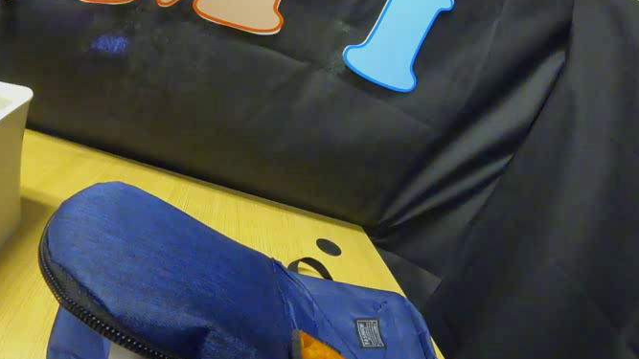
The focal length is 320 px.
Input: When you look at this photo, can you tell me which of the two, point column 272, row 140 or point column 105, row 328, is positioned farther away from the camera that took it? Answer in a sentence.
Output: Of point column 272, row 140 and point column 105, row 328, the more distant from the viewpoint is point column 272, row 140.
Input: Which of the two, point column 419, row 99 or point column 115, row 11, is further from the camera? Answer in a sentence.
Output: Of point column 419, row 99 and point column 115, row 11, the one farther from the camera is point column 419, row 99.
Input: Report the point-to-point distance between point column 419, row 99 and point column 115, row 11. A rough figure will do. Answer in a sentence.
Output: The real-world distance between point column 419, row 99 and point column 115, row 11 is approximately 570 millimeters.
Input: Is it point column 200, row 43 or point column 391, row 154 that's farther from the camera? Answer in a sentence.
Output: As for point column 200, row 43 and point column 391, row 154, the farther away is point column 391, row 154.
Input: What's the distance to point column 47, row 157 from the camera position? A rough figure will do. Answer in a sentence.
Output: In camera coordinates, point column 47, row 157 has a depth of 360 millimeters.
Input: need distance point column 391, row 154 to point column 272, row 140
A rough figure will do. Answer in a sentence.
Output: The actual distance between point column 391, row 154 and point column 272, row 140 is close to 236 millimeters.
